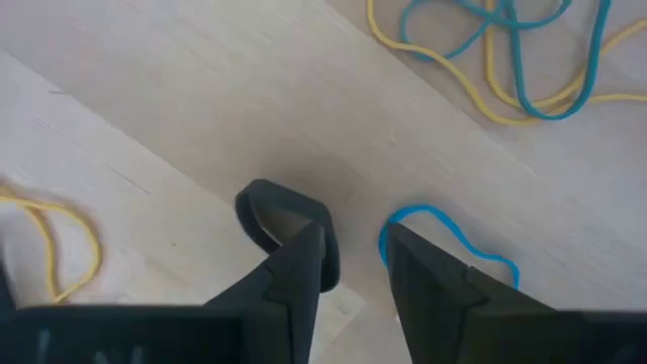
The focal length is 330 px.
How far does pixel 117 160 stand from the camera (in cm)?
14.6

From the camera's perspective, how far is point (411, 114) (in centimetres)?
13.5

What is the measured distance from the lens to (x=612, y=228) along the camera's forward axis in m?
0.144

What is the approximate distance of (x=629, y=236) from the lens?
144 mm

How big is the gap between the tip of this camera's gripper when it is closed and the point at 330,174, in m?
0.041

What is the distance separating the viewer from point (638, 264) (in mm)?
148

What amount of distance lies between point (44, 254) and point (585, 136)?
0.252 metres

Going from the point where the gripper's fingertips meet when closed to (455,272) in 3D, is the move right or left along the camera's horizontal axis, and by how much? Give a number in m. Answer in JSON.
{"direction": "right", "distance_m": 0.019}

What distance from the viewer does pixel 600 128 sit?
13.2 centimetres

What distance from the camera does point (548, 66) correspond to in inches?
4.99

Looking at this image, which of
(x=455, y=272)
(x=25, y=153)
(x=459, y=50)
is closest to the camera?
(x=455, y=272)

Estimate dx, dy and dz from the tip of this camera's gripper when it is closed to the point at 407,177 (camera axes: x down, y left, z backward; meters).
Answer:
(-0.020, -0.026, -0.033)

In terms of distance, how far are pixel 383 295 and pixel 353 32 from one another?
0.388 ft

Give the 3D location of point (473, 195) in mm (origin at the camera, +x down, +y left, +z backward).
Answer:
(6, -66, -142)

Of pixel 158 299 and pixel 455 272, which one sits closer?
pixel 455 272

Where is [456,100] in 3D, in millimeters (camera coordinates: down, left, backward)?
(-32, -54, -132)

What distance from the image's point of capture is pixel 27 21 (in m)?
0.132

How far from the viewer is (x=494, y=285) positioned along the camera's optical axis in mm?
67

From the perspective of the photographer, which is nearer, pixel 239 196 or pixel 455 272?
pixel 455 272

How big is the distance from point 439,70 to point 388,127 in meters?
0.030

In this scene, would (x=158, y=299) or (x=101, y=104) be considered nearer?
(x=101, y=104)

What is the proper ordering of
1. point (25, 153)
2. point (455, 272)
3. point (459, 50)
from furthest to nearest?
point (25, 153) → point (459, 50) → point (455, 272)

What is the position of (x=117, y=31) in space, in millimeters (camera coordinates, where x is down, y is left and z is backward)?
(-60, 82, -131)

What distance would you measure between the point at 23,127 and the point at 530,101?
0.216 metres

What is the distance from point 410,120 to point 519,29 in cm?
5.2

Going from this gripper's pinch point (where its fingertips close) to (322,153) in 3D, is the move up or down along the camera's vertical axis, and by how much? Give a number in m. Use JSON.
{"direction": "up", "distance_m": 0.030}

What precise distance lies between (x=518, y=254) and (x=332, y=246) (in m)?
0.085
